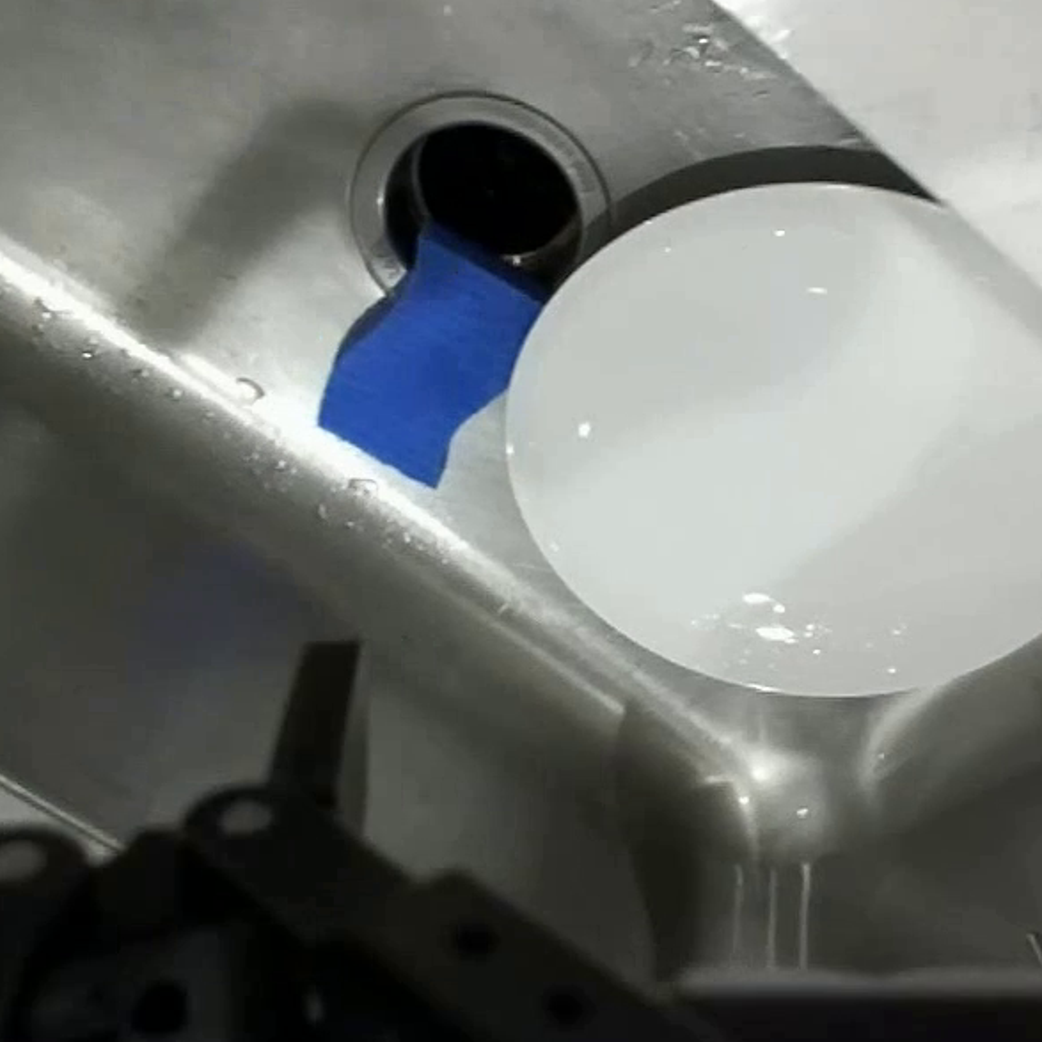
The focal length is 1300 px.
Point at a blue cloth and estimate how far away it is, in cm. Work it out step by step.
Pixel: (423, 370)
Opposite edges: (366, 313), (489, 400)
Apparent size = sqrt((489 - 366)**2 + (400 - 313)**2) = 151 px
True size ~ 6.9 cm
Depth = focal length * true size / apparent size = 1300 * 6.9 / 151 = 59.4 cm
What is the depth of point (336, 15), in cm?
53.1
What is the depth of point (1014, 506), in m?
0.566
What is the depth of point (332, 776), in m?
0.126
